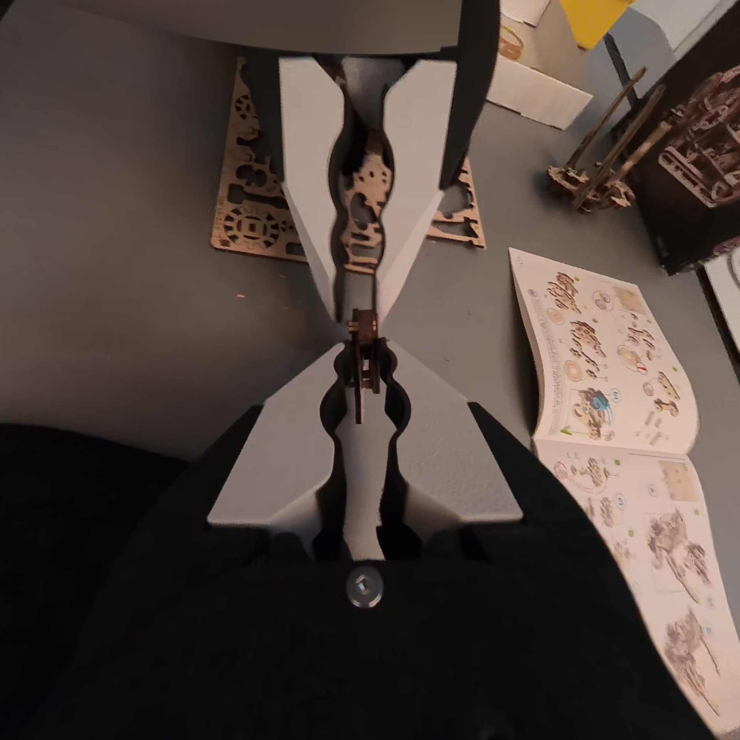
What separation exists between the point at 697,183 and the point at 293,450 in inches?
16.58

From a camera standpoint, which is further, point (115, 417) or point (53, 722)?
point (115, 417)

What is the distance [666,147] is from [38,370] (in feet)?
1.69

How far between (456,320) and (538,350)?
57 millimetres

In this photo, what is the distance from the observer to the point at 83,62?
185mm

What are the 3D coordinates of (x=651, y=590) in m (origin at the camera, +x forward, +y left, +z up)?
(0.189, -0.171, -0.134)

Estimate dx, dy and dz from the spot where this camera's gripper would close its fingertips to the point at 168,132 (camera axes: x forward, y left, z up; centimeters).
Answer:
(3.4, 12.0, 13.1)

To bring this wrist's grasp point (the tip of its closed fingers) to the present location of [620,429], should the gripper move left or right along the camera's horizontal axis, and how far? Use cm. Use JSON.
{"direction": "right", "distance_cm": 17.3}

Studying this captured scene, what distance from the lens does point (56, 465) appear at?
0.11 m

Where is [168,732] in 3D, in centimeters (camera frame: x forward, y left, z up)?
(3.7, 2.4, -4.3)

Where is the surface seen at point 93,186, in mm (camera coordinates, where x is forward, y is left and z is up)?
(163, 146, 97)

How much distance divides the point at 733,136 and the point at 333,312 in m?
0.38

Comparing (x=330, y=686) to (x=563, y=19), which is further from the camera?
(x=563, y=19)

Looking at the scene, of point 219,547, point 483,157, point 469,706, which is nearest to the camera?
point 469,706

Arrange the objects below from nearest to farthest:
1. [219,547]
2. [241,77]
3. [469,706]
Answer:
[469,706], [219,547], [241,77]

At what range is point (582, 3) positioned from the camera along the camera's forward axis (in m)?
0.37

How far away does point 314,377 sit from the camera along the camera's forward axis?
10.7cm

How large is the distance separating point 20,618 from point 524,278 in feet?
1.00

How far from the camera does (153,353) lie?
0.15 meters

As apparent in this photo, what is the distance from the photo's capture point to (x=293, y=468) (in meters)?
0.07

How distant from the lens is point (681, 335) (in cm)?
28.2

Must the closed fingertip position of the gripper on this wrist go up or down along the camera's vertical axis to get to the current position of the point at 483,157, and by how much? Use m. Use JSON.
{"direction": "up", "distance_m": 0.175}

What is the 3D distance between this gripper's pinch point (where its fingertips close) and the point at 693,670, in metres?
0.27

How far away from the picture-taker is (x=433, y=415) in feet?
0.30

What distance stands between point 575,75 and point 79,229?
45.7cm

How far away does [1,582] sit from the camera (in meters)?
0.10
